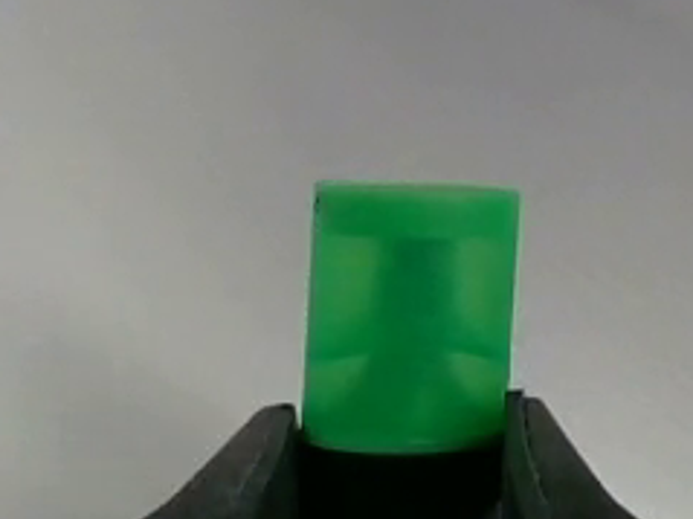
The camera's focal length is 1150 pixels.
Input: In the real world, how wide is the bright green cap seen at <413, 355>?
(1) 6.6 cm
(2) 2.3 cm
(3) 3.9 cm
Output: 2
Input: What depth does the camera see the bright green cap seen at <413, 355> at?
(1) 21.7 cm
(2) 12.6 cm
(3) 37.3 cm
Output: 2
